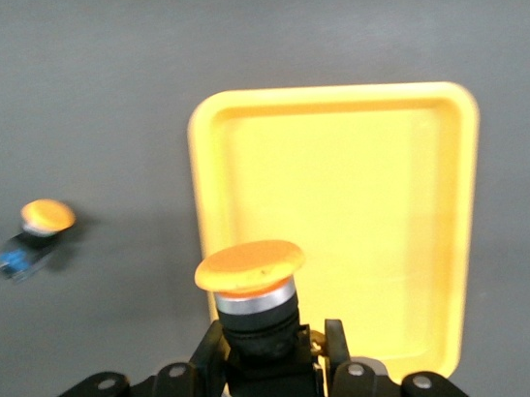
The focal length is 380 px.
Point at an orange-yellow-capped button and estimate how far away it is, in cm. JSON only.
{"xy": [248, 267], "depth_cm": 13.0}
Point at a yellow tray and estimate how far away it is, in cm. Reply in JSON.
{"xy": [356, 173], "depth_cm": 38.4}
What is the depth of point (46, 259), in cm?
39.0
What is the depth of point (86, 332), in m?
0.415
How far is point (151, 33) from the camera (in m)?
0.339
